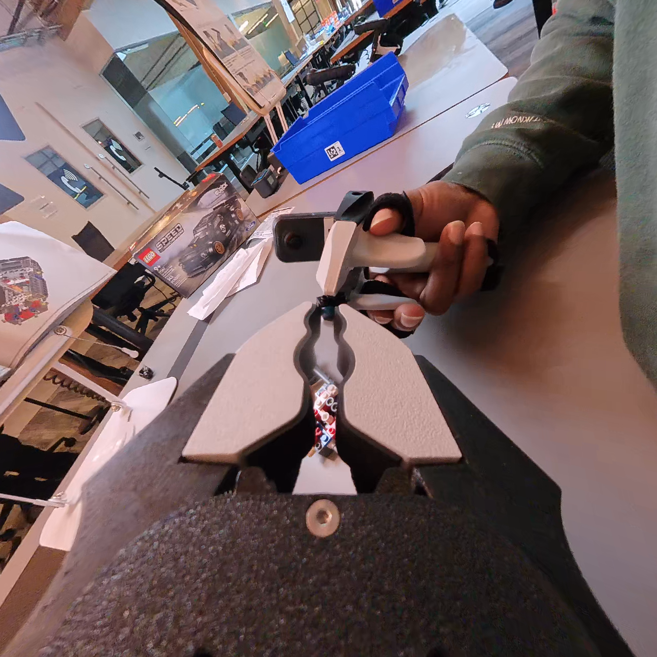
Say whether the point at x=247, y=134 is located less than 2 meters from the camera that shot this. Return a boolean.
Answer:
False
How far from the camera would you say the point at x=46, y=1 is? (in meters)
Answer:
3.826 meters.
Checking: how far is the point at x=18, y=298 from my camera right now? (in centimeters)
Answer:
32.0 centimeters.
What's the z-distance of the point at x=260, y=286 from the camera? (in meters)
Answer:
0.491 meters.
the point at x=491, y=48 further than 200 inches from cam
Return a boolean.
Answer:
False
